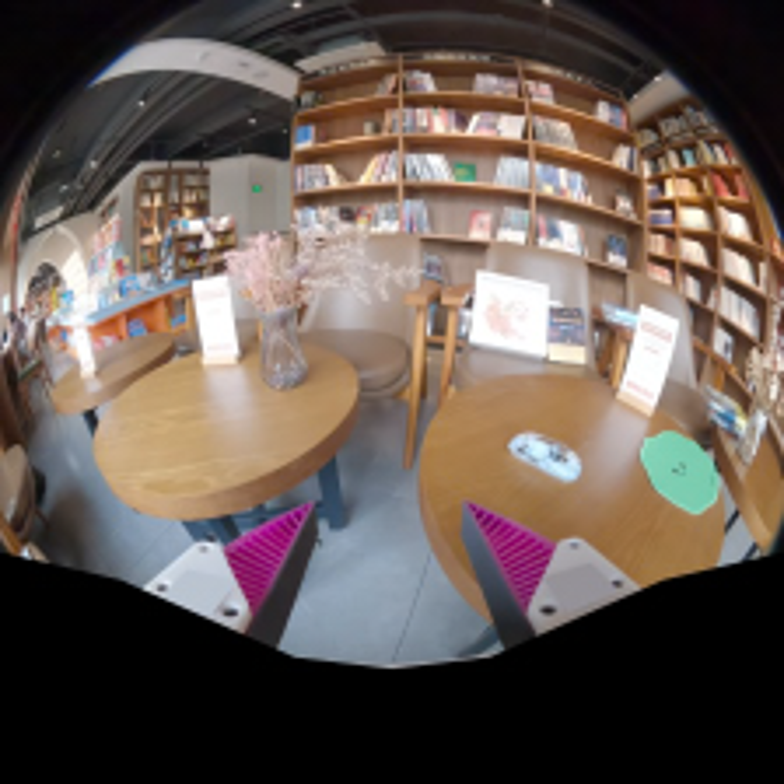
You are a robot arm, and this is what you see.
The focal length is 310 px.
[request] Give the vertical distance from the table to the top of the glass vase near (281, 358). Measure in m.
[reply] Measured up from the table, the highest point of the glass vase near (281, 358) is at 0.130m.
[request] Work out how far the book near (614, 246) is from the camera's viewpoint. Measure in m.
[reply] The range from the camera to the book near (614, 246) is 1.530m.
